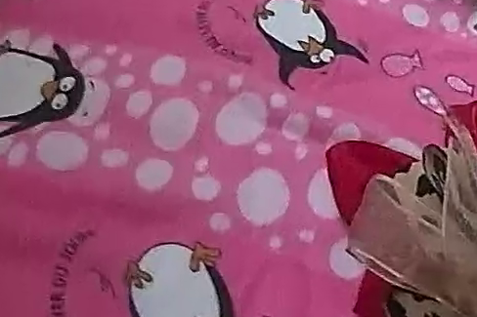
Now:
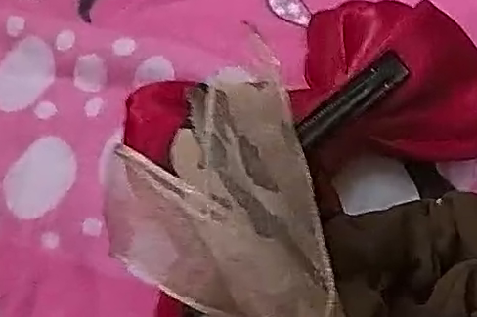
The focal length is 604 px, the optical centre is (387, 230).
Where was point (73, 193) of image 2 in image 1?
[290, 211]
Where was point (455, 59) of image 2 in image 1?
out of view
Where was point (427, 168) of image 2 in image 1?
out of view
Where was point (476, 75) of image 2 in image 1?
out of view
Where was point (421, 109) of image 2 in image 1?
out of view
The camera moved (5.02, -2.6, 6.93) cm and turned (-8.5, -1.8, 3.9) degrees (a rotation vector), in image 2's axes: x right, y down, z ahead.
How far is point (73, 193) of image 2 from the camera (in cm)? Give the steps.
Same point in image 1: (290, 211)
Lens distortion: too large to triangulate
Depth by eye ≈ 13.7 cm
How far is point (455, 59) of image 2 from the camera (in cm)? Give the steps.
Same point in image 1: out of view, so can't triangulate
Depth by eye ≈ 15.6 cm
